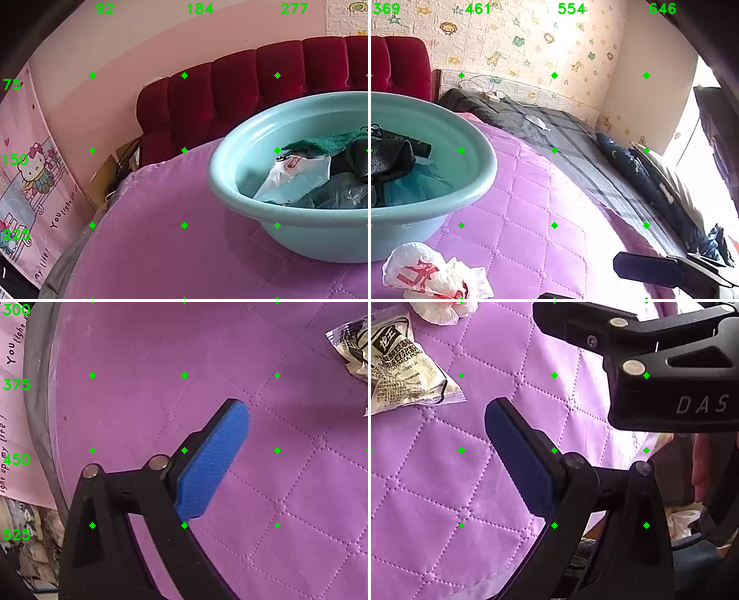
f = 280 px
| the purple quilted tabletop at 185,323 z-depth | 9.1 in |
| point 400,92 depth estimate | 35.6 in |
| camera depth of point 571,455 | 2.5 in |
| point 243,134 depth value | 9.5 in |
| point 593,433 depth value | 7.1 in |
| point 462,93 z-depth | 39.4 in |
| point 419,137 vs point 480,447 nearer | point 480,447 |
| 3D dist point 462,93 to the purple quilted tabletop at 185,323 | 59.2 in |
